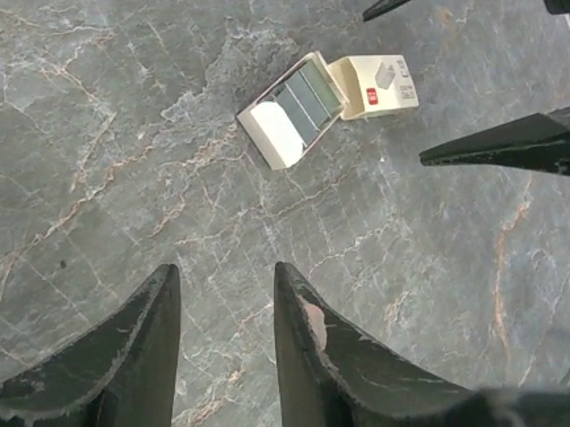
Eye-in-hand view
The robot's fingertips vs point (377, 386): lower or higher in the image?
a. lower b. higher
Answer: b. higher
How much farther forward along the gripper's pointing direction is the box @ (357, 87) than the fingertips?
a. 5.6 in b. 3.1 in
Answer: a. 5.6 in
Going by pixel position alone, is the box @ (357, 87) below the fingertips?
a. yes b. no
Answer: b. no
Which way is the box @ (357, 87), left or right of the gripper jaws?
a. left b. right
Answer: b. right
